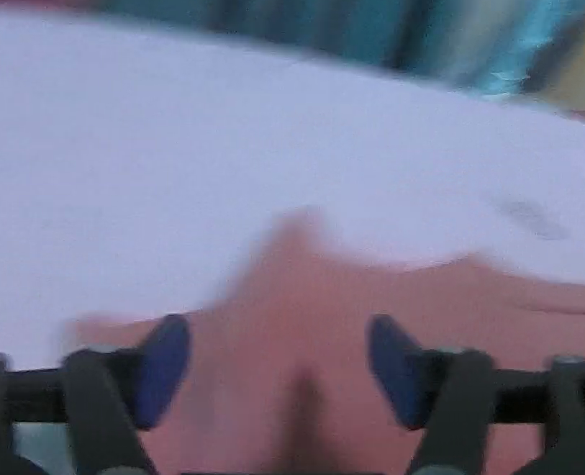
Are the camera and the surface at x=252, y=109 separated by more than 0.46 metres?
No
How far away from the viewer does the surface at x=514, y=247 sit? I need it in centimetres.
Its depth is about 31.7 centimetres.
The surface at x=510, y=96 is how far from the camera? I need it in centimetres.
125.4 centimetres or so.
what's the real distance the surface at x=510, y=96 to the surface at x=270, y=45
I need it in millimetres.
Roughly 627 millimetres.
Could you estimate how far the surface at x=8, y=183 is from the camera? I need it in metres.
0.247 metres from the camera.
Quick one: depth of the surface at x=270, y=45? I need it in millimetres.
The camera is 1241 millimetres from the surface at x=270, y=45.
